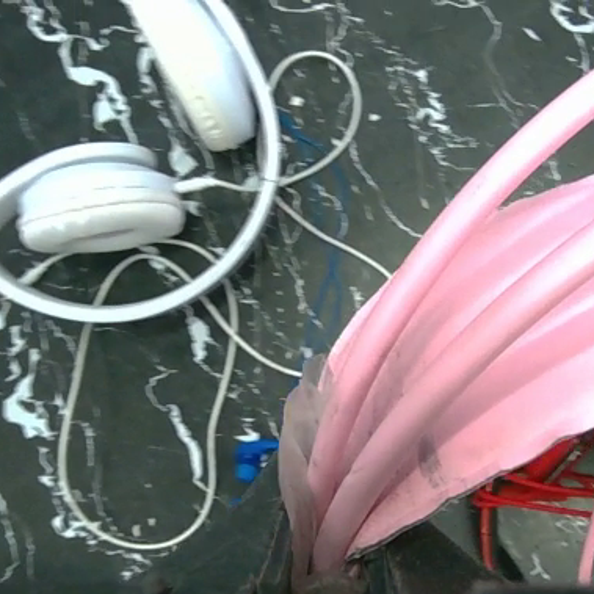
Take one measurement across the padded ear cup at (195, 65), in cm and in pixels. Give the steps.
Real span ~ 3.7 cm
Edges: (168, 81), (230, 46)
Span in pixels = sqrt((230 - 168)**2 + (81 - 46)**2) = 71 px
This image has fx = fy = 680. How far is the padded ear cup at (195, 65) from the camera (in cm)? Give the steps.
Depth = focal length * real span / span in pixels = 680 * 3.7 / 71 = 35.4 cm
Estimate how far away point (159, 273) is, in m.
0.421
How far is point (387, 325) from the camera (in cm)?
9.4
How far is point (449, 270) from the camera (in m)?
0.099
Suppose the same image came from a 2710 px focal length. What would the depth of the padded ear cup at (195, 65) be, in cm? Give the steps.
Depth = focal length * real span / span in pixels = 2710 * 3.7 / 71 = 141.2 cm
